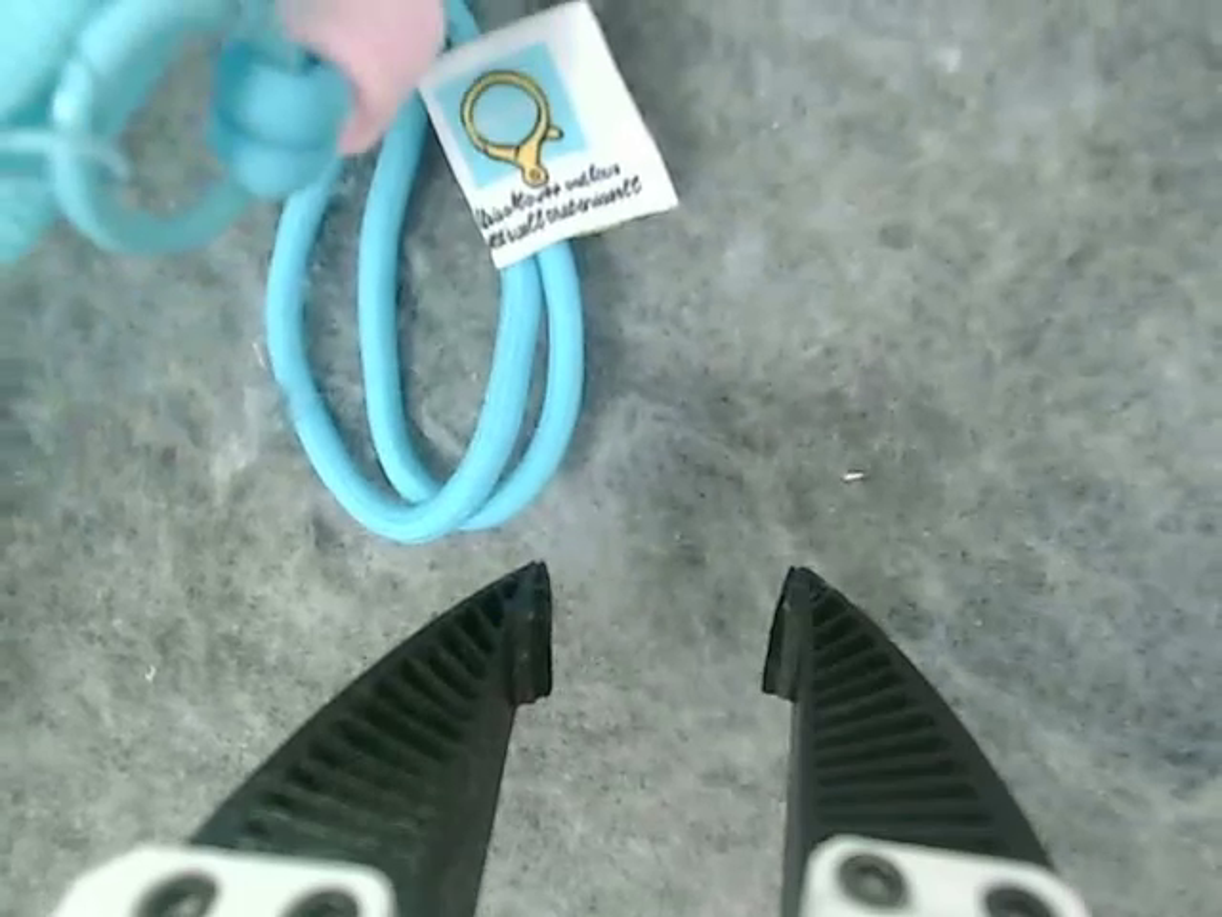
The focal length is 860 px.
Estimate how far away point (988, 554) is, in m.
0.144
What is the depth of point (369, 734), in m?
0.095
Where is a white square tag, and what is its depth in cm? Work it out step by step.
Position in the image: (548, 148)
Endpoints: (456, 175), (631, 97)
Apparent size = sqrt((631 - 456)^2 + (175 - 97)^2) = 192 px
Real size: about 3.0 cm
Distance from the camera = focal length * real size / apparent size = 860 * 3.0 / 192 = 13.4 cm
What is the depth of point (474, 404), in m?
0.143
